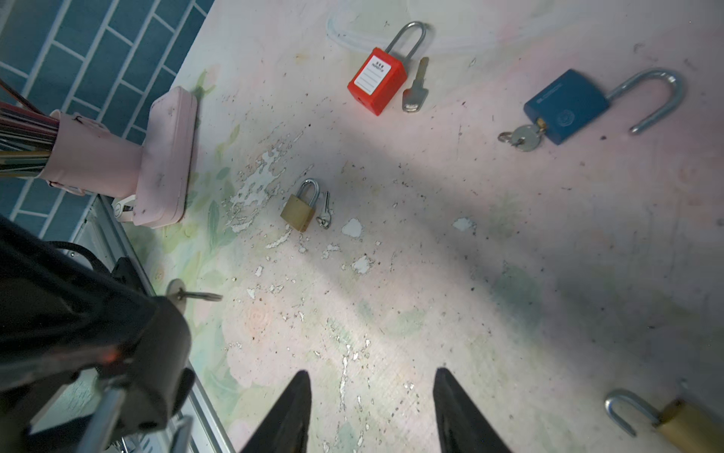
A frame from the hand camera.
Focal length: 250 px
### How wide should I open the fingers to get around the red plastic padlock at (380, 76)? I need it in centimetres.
4.1 centimetres

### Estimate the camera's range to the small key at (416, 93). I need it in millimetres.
243 millimetres

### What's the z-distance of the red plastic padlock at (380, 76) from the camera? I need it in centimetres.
24.1 centimetres

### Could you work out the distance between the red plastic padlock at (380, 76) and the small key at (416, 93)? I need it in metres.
0.037 metres

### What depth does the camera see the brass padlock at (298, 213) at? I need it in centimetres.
27.1 centimetres

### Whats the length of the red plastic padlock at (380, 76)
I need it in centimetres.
9.9 centimetres

